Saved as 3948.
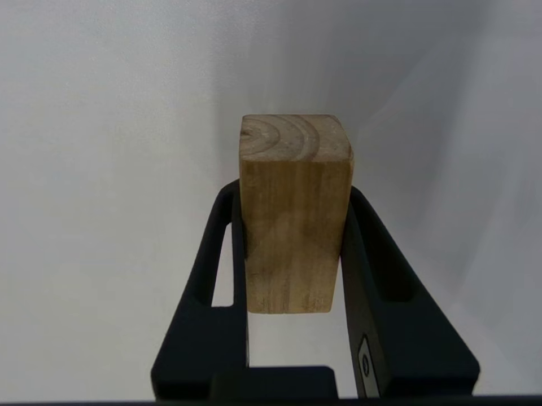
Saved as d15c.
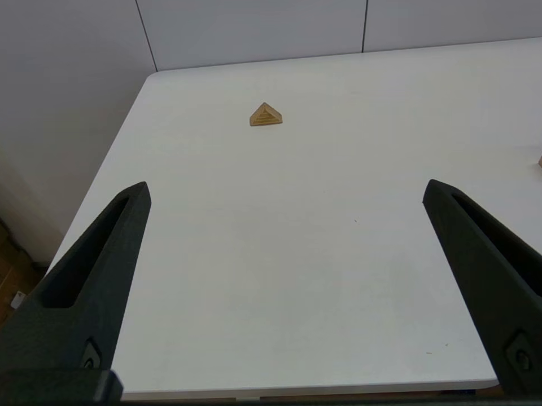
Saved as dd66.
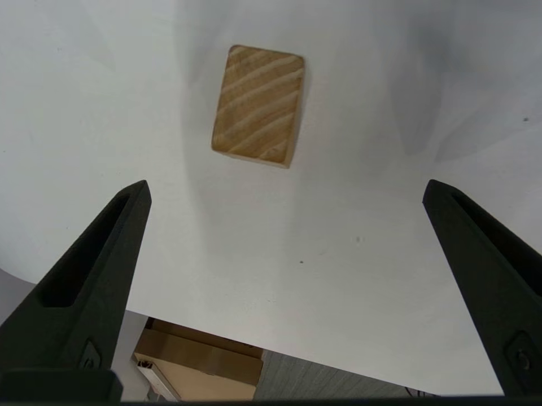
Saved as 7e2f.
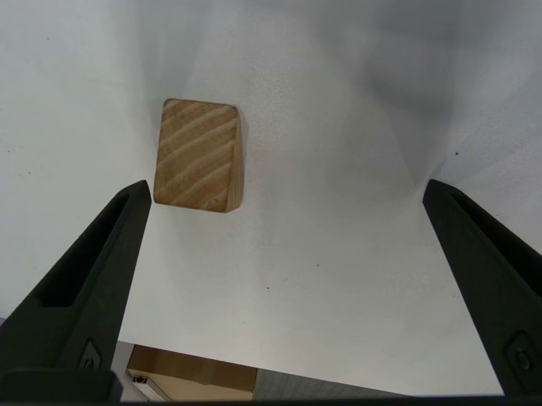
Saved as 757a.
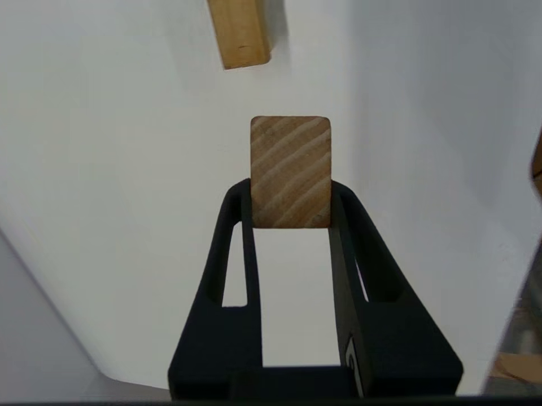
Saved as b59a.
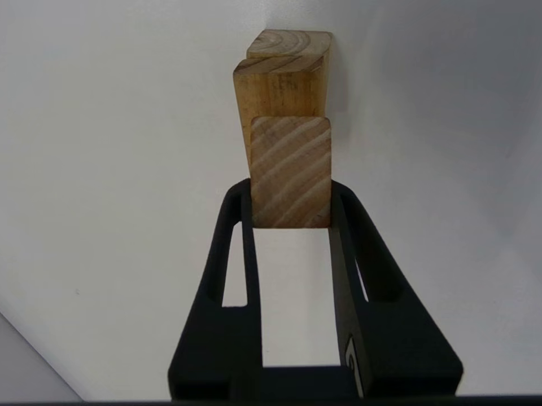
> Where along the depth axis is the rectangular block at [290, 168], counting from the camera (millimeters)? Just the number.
103
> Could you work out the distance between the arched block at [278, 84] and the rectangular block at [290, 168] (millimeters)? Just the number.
33
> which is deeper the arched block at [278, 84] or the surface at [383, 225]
surface at [383, 225]
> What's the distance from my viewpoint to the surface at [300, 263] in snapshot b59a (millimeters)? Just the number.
240
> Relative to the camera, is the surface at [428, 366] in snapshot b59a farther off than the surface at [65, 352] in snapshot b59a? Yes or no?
No.
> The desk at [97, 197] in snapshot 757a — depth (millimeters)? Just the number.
389
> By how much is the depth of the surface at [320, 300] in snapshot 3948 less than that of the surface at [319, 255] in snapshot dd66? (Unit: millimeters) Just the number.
71
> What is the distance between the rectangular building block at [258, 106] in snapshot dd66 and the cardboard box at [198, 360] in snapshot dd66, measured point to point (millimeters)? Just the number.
855
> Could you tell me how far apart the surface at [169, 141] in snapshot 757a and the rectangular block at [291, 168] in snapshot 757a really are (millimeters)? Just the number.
239
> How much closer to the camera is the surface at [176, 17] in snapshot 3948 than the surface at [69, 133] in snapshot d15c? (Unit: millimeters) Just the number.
688
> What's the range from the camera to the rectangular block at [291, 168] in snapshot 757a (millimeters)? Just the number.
111
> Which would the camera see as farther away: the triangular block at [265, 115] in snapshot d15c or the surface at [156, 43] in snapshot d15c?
surface at [156, 43] in snapshot d15c
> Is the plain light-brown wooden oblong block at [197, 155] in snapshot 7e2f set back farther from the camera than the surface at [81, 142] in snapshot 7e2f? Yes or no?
No.
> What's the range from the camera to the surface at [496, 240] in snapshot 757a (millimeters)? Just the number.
313
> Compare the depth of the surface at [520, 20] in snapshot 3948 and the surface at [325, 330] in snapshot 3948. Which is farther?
surface at [325, 330] in snapshot 3948
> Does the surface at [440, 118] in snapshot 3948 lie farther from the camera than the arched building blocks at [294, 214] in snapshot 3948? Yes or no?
Yes.
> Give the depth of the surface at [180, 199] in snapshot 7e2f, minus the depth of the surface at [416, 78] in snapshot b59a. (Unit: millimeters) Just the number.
-30
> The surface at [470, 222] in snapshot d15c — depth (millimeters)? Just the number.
99
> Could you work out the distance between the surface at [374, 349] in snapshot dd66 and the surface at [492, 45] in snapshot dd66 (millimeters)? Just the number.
215
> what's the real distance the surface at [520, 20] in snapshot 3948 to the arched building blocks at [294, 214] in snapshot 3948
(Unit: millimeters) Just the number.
90
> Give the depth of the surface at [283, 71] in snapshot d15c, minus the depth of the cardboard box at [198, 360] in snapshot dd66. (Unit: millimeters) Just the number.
-190
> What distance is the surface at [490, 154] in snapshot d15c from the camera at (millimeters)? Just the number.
448
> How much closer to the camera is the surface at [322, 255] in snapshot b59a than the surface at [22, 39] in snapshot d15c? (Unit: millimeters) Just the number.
432
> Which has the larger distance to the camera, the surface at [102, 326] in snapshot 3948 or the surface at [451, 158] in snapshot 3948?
surface at [102, 326] in snapshot 3948
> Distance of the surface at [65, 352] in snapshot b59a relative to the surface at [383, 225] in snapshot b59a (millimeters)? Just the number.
469
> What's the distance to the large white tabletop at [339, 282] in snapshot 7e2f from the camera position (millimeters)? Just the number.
186
